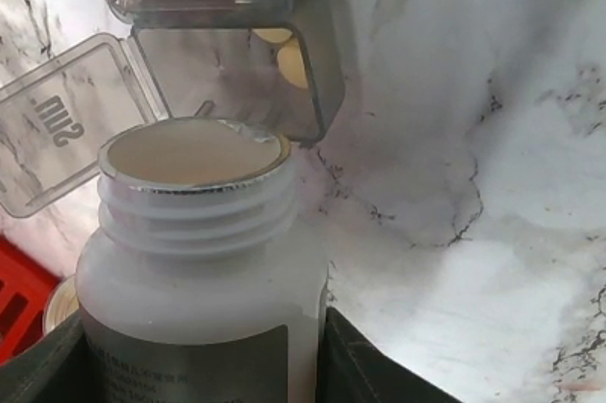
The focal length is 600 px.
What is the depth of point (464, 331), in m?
0.183
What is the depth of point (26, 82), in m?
0.114
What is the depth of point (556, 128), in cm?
11.6
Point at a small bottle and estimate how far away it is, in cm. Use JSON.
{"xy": [200, 281], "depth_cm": 9.9}
